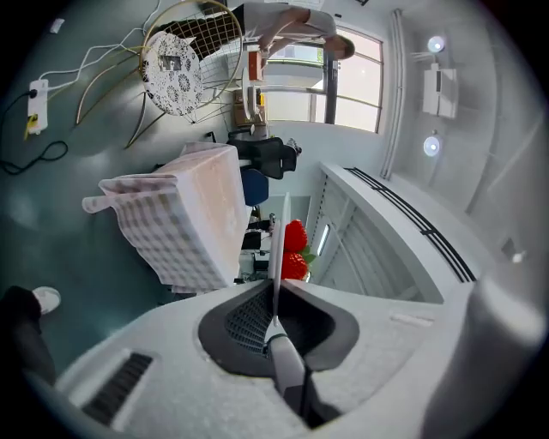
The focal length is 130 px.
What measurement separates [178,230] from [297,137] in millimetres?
4041

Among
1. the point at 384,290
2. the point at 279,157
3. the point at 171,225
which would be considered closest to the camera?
the point at 171,225

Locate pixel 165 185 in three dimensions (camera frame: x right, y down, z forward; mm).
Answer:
(-282, -83, 272)

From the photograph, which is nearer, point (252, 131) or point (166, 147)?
point (166, 147)

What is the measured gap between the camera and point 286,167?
4.649 ft

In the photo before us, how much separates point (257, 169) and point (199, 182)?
1221 millimetres

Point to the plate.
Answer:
(277,244)

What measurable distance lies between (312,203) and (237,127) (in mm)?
3570

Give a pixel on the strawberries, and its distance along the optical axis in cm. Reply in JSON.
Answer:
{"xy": [294, 249], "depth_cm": 12.9}

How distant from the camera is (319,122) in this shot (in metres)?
3.30

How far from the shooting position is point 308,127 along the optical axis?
3273mm

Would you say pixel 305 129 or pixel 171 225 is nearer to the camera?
pixel 171 225

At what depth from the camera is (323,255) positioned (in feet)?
12.38

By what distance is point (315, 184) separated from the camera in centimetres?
434.2

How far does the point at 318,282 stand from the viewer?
15.271 ft

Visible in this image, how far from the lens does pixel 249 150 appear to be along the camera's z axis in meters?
1.35

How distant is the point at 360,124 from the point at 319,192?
2.79 metres

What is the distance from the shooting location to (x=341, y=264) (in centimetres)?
307.1

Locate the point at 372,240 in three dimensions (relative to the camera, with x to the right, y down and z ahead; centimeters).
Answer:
(175.6, 41.4, 199.3)
